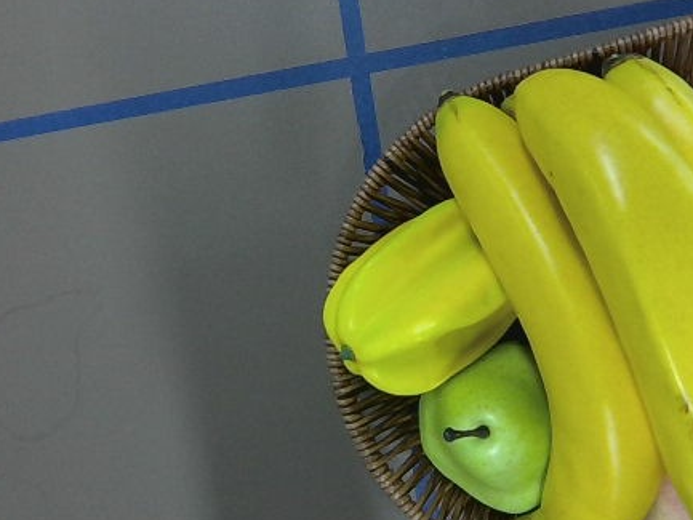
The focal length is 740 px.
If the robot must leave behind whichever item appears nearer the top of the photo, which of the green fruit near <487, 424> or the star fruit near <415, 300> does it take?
The green fruit

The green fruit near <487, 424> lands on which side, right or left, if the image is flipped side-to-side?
Left

